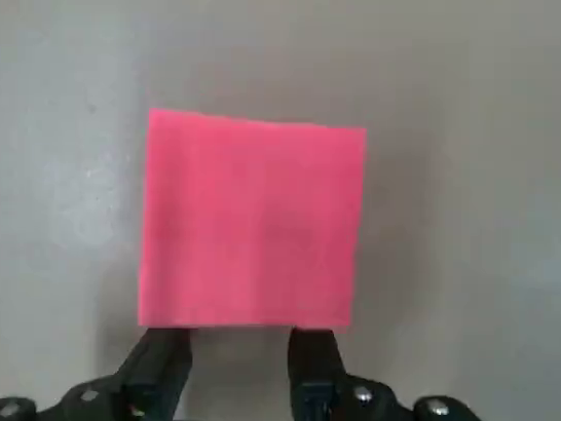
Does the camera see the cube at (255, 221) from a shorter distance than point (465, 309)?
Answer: yes
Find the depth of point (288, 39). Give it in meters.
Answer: It's 0.165 meters away.
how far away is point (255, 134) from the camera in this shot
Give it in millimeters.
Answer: Approximately 110 millimeters.
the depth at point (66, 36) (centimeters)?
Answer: Around 14.9 centimeters.
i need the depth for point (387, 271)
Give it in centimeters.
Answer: That's 18.2 centimeters.
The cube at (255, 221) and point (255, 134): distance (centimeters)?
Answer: 2.4 centimeters
